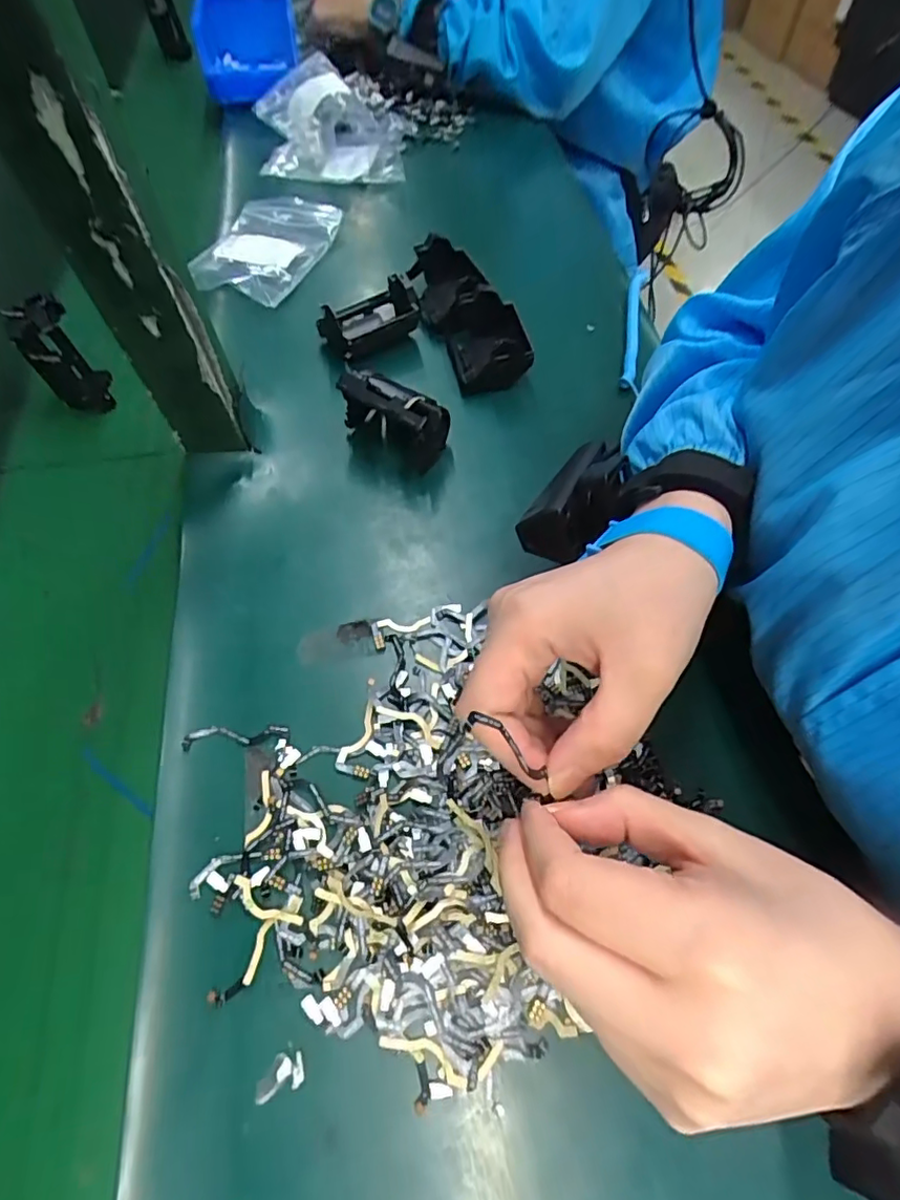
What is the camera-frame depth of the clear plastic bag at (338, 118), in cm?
59.8
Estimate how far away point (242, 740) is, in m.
0.30
